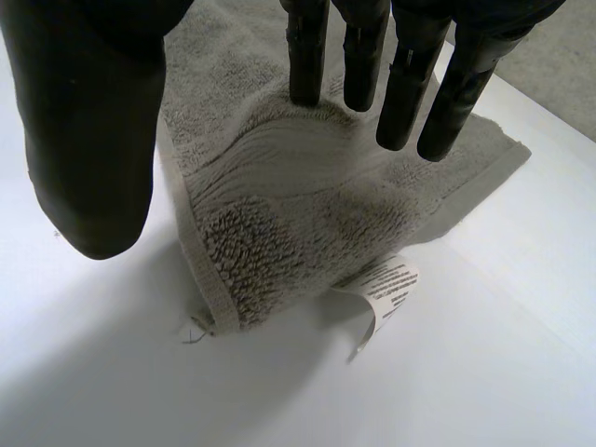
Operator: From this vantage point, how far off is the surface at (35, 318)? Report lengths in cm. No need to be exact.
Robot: approx. 20 centimeters
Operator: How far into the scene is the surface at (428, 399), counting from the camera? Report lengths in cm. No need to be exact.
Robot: approx. 23 centimeters
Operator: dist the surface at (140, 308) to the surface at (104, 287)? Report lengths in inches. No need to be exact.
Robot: approx. 1 inch
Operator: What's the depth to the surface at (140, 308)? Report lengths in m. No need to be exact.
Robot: approx. 0.22 meters
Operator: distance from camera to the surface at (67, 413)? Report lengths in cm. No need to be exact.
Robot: approx. 18 centimeters
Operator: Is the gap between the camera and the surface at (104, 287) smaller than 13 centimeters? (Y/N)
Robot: N
